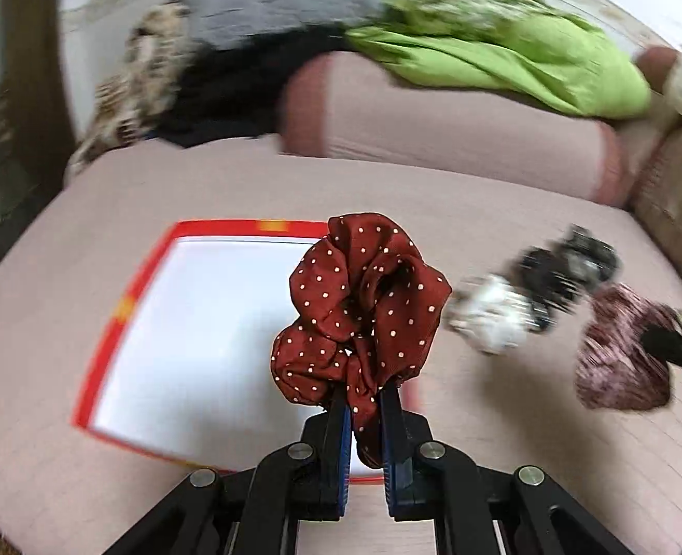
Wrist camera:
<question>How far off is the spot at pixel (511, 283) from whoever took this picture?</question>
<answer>333 mm</answer>
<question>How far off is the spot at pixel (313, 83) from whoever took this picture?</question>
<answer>543 mm</answer>
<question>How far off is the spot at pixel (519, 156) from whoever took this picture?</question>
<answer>544 mm</answer>
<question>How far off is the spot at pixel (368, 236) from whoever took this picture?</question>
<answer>116 mm</answer>
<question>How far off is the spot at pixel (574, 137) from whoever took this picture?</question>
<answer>506 mm</answer>
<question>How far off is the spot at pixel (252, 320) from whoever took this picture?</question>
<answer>272 mm</answer>
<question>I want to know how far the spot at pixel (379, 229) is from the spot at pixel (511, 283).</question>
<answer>285 mm</answer>
